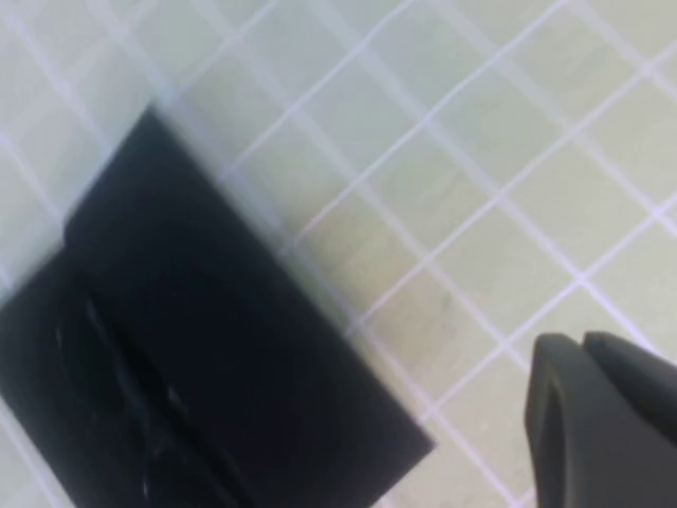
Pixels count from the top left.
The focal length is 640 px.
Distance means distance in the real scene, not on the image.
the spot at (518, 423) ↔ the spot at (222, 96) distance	21.6 centimetres
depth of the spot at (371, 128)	31.3 centimetres
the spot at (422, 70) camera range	31.2 centimetres
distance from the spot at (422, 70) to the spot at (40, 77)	21.6 centimetres
